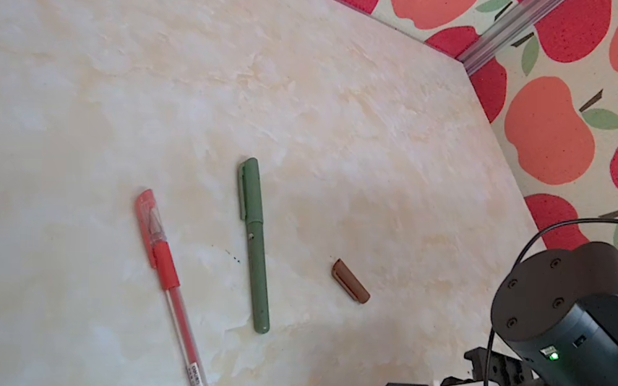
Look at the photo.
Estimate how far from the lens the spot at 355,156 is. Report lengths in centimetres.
About 53.2 centimetres.
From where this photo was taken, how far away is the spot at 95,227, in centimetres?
Somewhere near 31.3 centimetres.
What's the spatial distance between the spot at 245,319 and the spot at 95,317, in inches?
~4.0 inches
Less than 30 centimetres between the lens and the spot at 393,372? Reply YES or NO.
NO.
